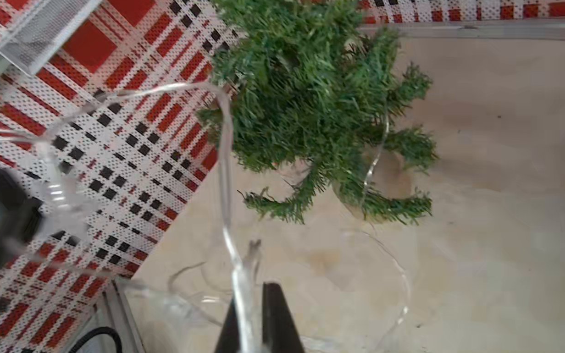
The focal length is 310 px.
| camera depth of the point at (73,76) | 519 millimetres |
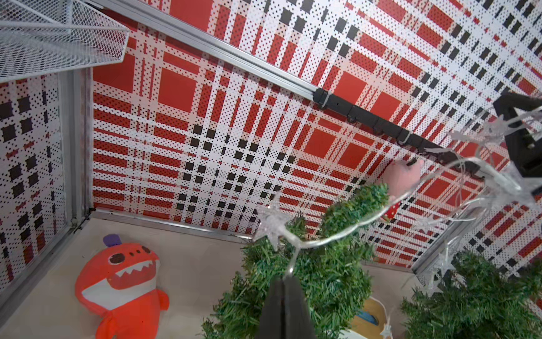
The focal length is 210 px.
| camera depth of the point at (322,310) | 286 millimetres |
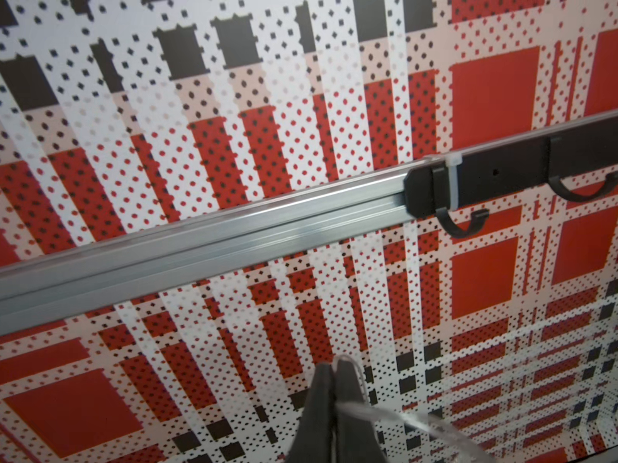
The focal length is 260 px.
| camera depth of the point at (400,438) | 310 millimetres |
